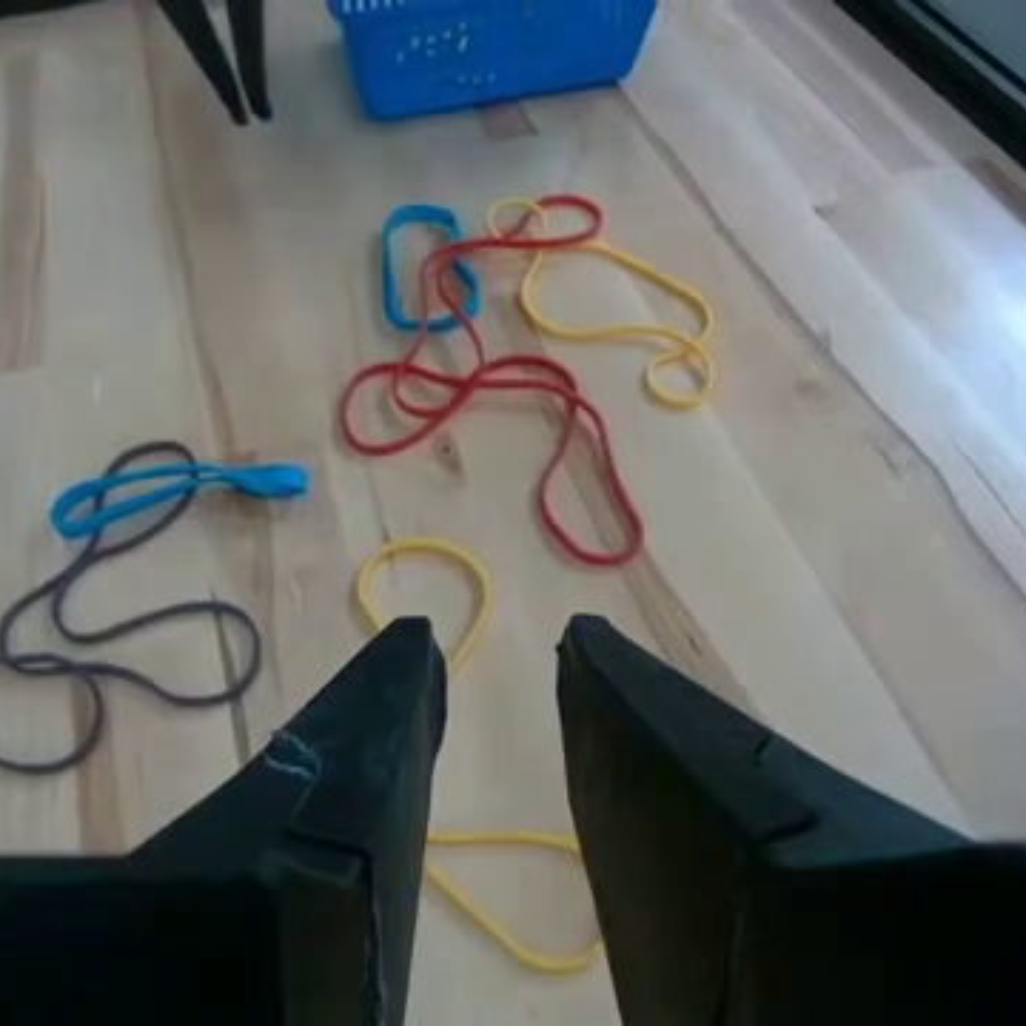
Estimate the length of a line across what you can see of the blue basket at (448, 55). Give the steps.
True size ≈ 13.2 cm
Opposite edges: (349, 59), (634, 59)
Size in the image = 634 - 349 = 285 px
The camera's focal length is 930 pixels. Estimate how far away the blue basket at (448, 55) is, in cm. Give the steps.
Depth = focal length × true size / size in the image = 930 × 13.2 / 285 = 43.1 cm
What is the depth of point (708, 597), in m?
0.274
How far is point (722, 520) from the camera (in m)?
0.289
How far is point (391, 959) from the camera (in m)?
0.070
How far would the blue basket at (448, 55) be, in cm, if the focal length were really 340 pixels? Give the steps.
Depth = focal length × true size / size in the image = 340 × 13.2 / 285 = 15.7 cm
